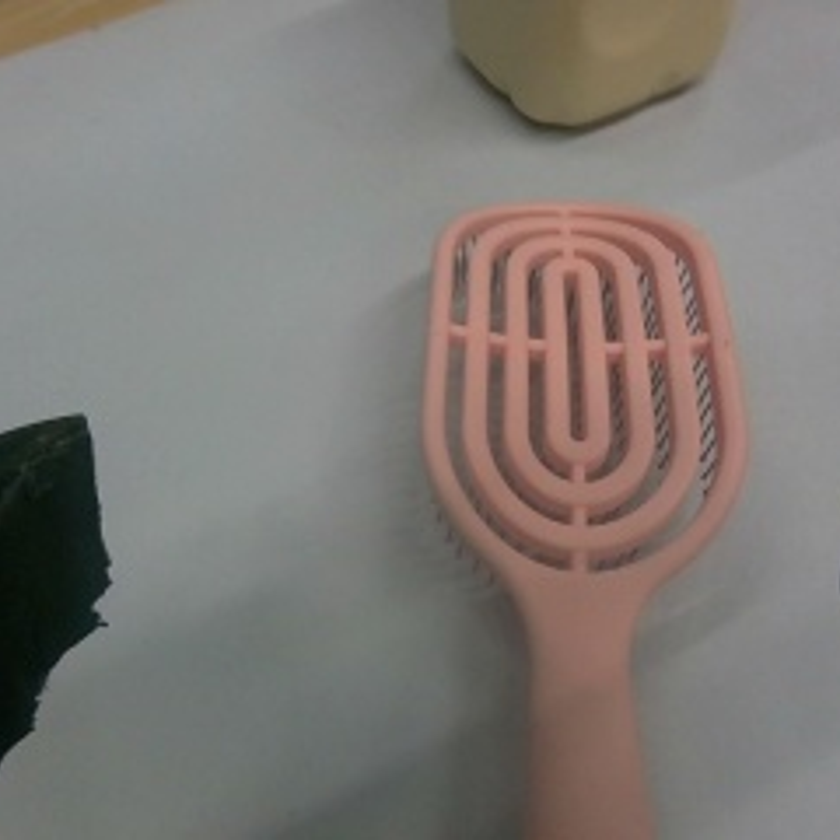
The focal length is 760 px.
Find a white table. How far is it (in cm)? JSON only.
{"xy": [12, 316], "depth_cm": 25.2}
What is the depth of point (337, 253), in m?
0.253
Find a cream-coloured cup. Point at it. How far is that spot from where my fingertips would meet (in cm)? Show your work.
Where the fingertips would meet: pixel (467, 471), depth ≈ 11.4 cm
Cream-coloured cup: pixel (589, 54), depth ≈ 24.2 cm
Ahead = object depth − fingertip depth = 24.2 − 11.4 = 12.8 cm
Right of the fingertips ≈ 5.0 cm
Down from the fingertips ≈ -12.5 cm
Distance = √(ahead² + right² + down²) = √(12.8² + 5.0² + (-12.5)²) = 18.6 cm
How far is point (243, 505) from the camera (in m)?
0.207
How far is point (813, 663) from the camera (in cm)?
17.3
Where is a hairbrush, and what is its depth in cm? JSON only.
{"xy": [579, 435], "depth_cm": 17.7}
